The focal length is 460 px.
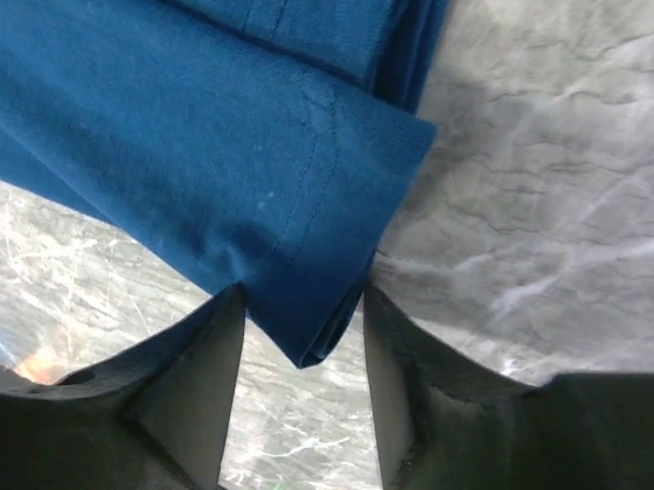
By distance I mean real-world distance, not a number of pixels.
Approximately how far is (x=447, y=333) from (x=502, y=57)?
0.087 metres

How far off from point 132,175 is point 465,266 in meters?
0.105

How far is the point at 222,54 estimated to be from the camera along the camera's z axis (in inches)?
4.03

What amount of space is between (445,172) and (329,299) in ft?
0.164

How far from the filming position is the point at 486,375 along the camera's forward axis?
79 mm

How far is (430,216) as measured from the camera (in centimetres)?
12.1

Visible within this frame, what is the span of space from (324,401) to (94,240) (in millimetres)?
127

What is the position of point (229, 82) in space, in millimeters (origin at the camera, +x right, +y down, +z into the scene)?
(-23, -39, 108)

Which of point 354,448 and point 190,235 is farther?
point 354,448

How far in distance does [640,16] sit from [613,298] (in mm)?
67

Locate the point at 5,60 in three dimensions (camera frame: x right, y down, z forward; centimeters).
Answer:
(-9.9, -5.7, 13.7)

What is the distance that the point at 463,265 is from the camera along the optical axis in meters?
0.128

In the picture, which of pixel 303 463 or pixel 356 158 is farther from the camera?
pixel 303 463

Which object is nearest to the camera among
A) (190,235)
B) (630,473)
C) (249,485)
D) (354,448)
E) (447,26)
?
(630,473)

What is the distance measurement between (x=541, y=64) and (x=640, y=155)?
1.08 inches

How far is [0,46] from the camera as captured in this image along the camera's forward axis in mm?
134

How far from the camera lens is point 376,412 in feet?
0.382

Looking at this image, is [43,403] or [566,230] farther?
[566,230]

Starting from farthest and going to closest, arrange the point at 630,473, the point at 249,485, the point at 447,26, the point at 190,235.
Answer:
the point at 249,485 → the point at 190,235 → the point at 447,26 → the point at 630,473

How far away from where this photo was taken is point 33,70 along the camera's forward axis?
13.5 centimetres

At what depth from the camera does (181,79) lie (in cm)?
11.6

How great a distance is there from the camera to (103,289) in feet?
0.757

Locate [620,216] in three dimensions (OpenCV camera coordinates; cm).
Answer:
(6.5, -0.6, 10.1)
